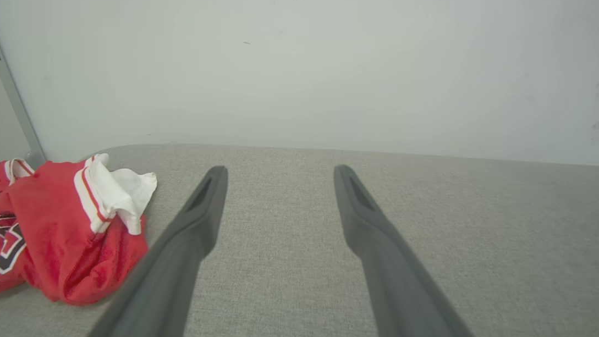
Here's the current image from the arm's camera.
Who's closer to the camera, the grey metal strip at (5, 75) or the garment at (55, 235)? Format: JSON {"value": "garment"}
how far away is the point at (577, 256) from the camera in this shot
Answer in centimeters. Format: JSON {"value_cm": 27}
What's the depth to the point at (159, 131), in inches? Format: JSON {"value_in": 27}
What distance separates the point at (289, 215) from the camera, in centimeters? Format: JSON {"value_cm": 31}
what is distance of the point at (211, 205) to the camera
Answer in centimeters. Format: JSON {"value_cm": 8}
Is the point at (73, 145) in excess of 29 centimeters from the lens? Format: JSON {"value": true}
